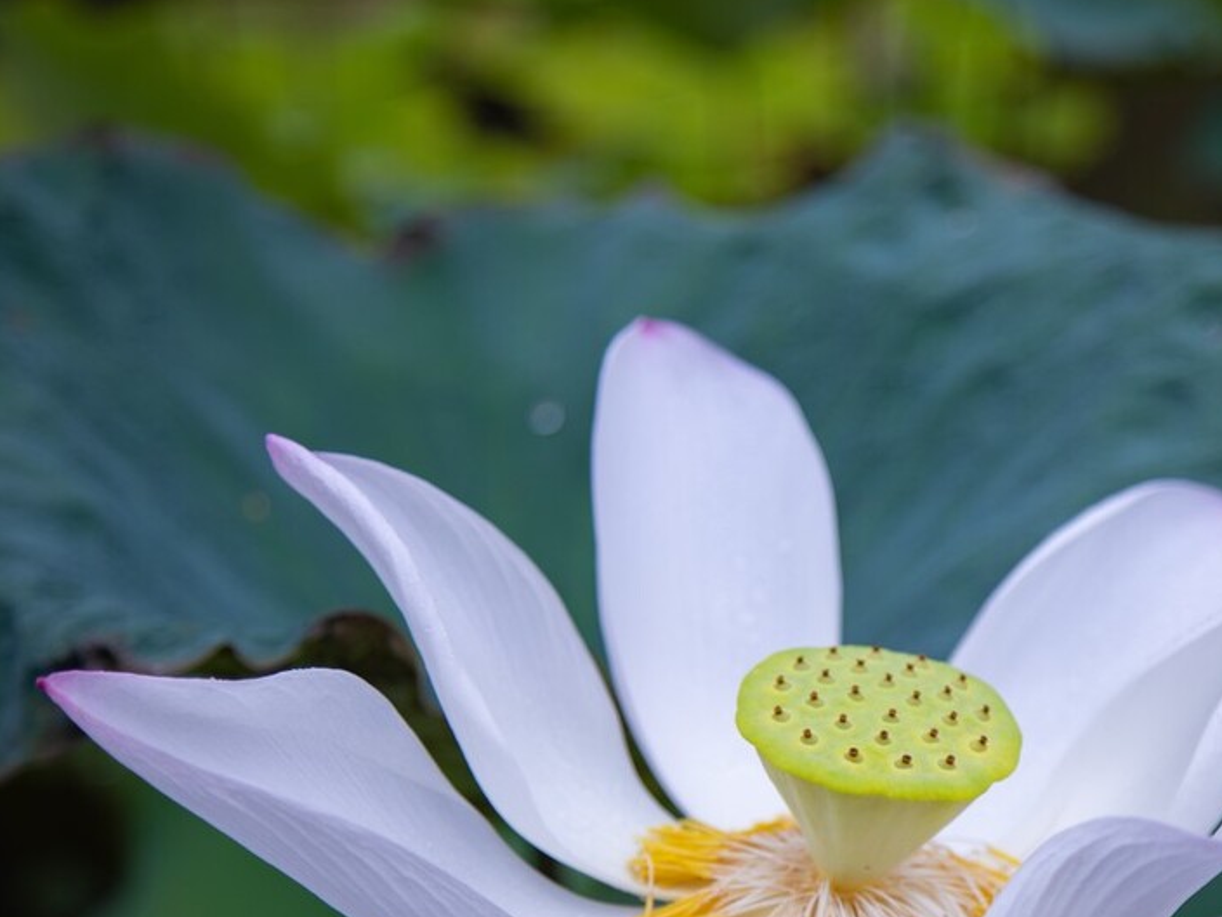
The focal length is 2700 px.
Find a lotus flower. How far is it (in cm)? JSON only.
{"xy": [870, 808], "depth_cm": 35.5}
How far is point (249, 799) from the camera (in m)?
0.304
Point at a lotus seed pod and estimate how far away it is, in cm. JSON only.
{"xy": [873, 749], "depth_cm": 34.6}
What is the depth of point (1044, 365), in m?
0.460
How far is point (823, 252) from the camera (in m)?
0.489
